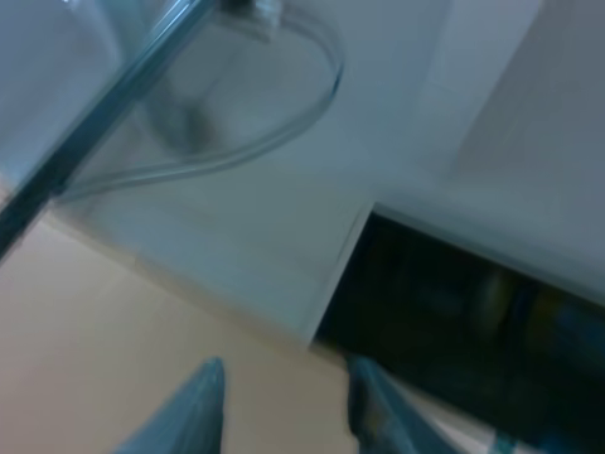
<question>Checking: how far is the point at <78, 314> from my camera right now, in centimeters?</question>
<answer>Approximately 96.6 cm.</answer>
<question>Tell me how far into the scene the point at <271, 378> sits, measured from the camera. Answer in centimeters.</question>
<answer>Somewhere near 92.7 cm.</answer>
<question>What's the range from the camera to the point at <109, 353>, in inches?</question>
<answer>It's roughly 36.9 in from the lens.</answer>
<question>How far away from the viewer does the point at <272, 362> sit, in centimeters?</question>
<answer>The point at <272, 362> sits about 94.1 cm away.</answer>
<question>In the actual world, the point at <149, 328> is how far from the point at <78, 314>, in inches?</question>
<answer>That's roughly 6.9 in.</answer>
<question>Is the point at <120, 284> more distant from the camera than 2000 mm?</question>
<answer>Nope.</answer>
